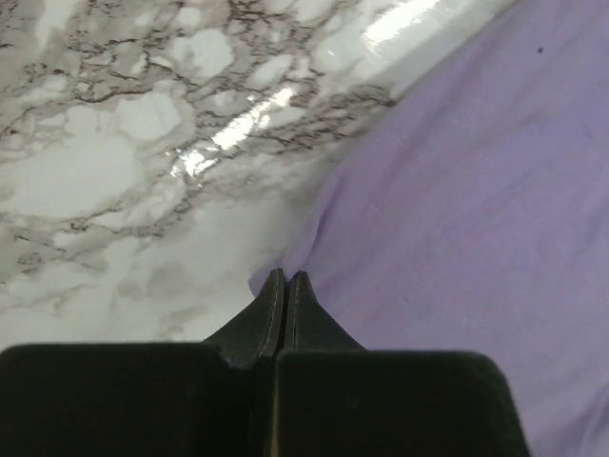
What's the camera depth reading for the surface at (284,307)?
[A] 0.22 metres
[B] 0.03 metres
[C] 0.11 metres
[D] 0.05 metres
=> [C]
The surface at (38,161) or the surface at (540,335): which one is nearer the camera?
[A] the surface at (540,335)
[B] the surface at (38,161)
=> [B]
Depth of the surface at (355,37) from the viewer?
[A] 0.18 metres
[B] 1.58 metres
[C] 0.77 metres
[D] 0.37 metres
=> [A]
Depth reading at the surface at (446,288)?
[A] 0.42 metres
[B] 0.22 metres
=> [B]
